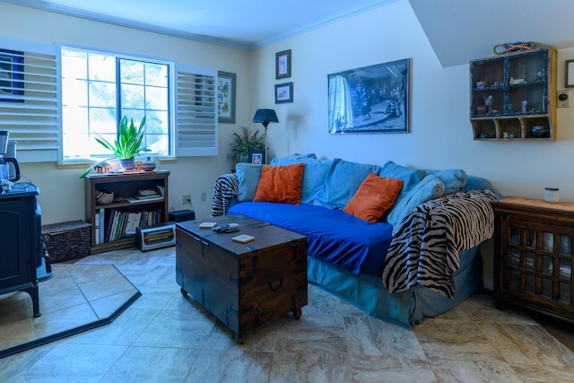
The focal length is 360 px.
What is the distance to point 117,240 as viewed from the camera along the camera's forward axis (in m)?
3.70

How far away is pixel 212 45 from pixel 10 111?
2279 mm

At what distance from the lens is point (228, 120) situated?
4.71m

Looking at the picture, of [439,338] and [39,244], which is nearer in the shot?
[439,338]

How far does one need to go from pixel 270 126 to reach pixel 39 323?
3.20 metres

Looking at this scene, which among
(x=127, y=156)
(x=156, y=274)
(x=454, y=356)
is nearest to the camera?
(x=454, y=356)

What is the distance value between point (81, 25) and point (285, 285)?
10.8 feet

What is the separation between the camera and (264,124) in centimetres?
426

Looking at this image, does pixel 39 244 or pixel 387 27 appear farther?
pixel 387 27

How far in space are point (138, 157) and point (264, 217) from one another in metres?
1.86

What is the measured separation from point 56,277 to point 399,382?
2.69m

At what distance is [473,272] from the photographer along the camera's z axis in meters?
2.62

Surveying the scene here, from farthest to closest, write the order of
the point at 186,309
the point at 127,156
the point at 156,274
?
1. the point at 127,156
2. the point at 156,274
3. the point at 186,309

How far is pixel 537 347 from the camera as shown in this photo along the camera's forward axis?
6.44 ft

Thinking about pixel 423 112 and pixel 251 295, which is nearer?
pixel 251 295

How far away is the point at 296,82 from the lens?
4195mm

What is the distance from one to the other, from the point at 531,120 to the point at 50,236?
392 centimetres

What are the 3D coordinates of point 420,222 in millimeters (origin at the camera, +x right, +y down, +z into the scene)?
(756, 178, 2049)

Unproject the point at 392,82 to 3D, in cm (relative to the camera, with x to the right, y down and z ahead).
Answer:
(94, -97, 321)

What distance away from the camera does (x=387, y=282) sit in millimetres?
2145

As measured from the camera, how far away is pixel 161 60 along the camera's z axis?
13.4 ft

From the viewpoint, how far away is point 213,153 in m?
4.47

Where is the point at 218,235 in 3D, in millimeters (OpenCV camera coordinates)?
(-428, 274, 2248)
